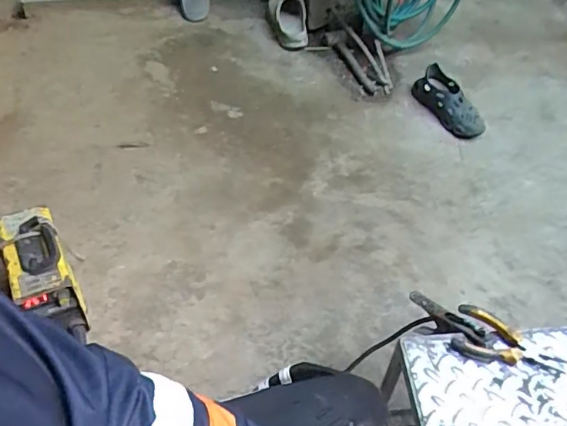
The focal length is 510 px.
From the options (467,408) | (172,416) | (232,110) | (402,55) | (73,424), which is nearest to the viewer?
(73,424)

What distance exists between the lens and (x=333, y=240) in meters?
1.241

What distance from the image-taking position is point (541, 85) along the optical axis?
169.4 cm

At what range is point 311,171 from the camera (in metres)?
1.389

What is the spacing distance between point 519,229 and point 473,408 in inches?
27.62

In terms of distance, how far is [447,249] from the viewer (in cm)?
120.8

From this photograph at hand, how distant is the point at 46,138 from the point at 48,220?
0.519 m

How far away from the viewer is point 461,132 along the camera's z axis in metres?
1.489

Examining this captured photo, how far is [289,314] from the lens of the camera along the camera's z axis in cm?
109.6

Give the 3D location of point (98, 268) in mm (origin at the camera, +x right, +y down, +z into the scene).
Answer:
(-413, 125, 1142)

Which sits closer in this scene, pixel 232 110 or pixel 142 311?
pixel 142 311

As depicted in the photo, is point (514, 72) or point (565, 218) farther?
point (514, 72)

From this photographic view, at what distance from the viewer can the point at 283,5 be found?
5.898 feet

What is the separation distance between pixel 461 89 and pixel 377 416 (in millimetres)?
1366

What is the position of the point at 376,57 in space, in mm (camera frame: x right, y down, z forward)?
(318, -532, 1749)

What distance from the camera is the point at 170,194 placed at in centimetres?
128.5

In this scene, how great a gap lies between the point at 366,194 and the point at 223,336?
1.759ft

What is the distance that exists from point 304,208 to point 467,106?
62.8cm

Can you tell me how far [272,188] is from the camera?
1330 mm

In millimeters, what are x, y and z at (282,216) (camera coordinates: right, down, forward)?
(-3, 9, 1278)

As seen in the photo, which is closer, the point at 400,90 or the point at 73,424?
the point at 73,424

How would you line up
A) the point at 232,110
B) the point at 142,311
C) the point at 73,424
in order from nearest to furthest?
the point at 73,424
the point at 142,311
the point at 232,110

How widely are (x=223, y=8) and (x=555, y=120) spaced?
3.829ft
